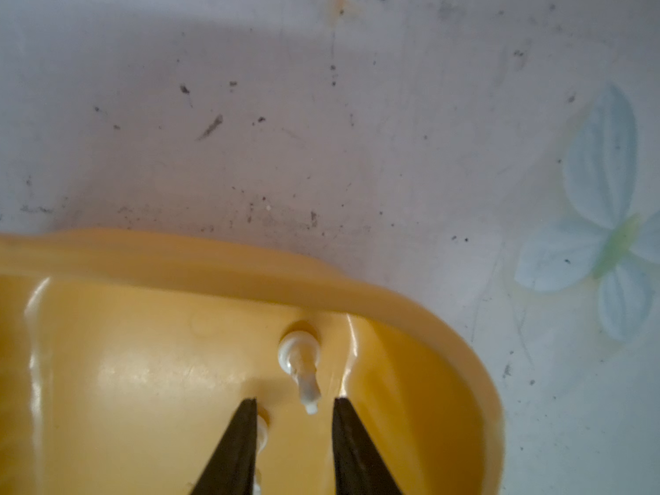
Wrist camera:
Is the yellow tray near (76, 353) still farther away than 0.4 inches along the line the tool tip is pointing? Yep.
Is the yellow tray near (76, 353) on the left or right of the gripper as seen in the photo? Left.
